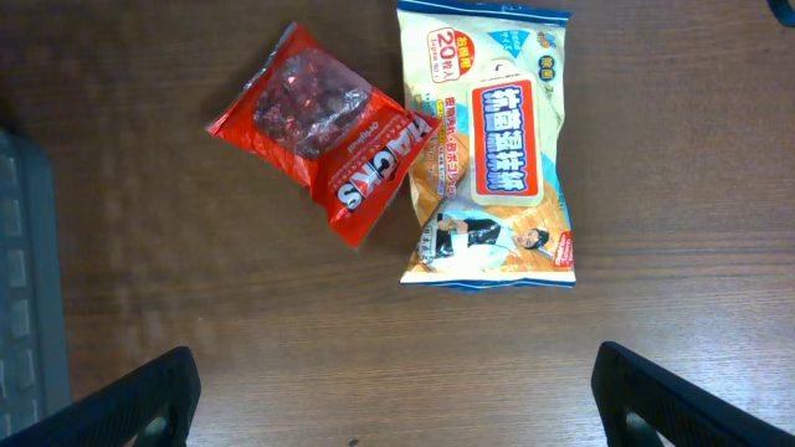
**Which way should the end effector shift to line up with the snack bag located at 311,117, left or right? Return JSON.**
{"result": "left"}

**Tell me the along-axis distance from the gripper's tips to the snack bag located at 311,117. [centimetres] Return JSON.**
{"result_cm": 23.3}

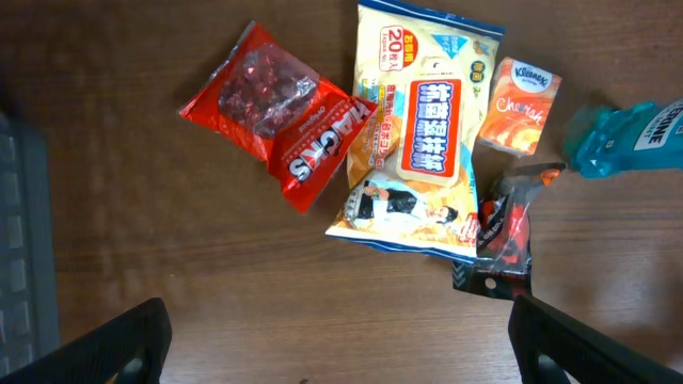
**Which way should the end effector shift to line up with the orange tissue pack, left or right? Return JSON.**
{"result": "right"}

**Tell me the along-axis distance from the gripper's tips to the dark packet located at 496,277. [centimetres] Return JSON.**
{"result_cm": 18.1}

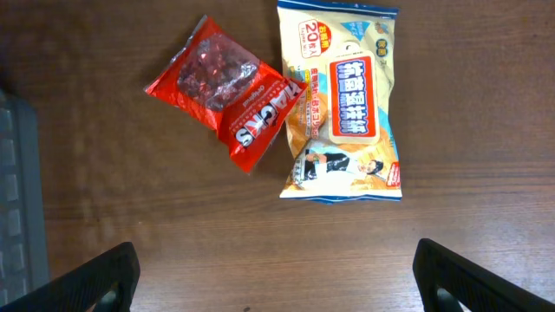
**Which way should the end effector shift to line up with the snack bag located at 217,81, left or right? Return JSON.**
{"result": "left"}

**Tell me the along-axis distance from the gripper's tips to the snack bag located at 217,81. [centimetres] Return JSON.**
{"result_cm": 23.3}

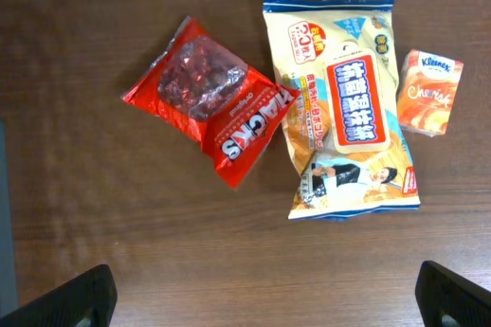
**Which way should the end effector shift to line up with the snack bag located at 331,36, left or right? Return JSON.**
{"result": "right"}

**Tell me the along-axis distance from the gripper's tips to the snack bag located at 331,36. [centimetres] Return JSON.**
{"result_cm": 25.4}

